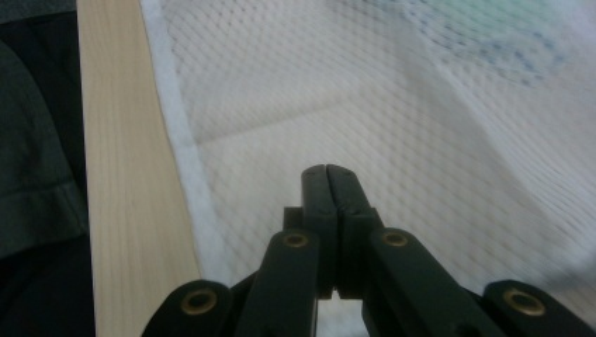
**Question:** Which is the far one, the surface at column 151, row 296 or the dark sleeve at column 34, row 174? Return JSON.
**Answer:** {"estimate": "dark sleeve at column 34, row 174"}

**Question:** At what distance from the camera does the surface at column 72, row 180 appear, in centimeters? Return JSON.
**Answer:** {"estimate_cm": 22.4}

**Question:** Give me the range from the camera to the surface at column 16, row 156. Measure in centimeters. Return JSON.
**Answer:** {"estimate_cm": 20.8}

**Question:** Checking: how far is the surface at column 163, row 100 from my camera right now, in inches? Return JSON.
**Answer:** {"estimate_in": 6.5}

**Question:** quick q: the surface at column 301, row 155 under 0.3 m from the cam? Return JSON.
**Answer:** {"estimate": true}

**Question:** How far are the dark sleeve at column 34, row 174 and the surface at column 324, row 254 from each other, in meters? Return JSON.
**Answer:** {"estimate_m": 0.231}

